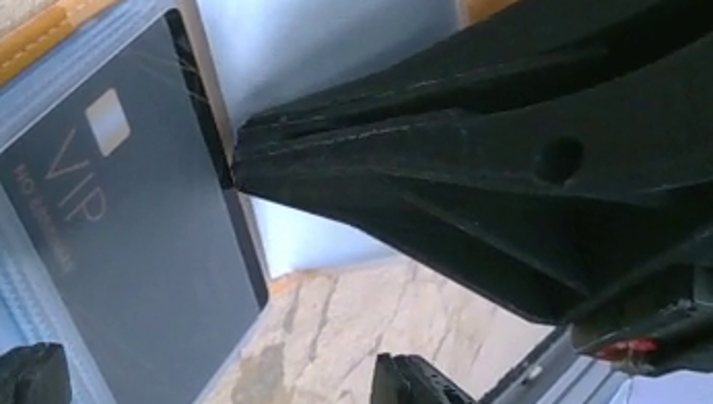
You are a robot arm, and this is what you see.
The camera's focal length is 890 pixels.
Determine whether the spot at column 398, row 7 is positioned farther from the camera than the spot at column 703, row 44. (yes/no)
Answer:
Yes
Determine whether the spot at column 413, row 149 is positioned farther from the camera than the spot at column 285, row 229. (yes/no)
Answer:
No
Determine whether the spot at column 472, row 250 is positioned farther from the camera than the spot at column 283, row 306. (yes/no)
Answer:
No
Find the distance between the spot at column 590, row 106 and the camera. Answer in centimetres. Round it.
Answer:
15 centimeters
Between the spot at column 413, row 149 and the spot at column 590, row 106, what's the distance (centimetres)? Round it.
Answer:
4 centimeters
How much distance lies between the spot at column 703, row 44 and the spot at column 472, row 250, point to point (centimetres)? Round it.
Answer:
8 centimeters
